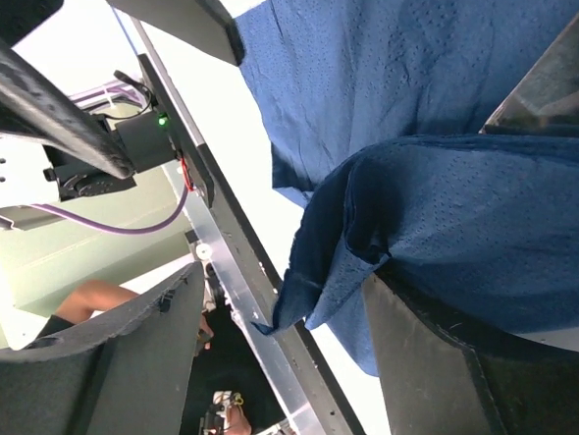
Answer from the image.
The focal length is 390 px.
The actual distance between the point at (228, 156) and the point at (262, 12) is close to 17.5 cm.
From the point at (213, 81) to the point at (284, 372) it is 41.4 cm.
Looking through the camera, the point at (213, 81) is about 26.1 cm away.
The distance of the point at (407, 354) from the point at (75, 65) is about 76.5 cm.
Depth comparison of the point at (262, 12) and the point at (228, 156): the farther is the point at (228, 156).
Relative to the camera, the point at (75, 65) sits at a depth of 66.9 cm.
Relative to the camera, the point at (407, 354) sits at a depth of 9.5 cm.
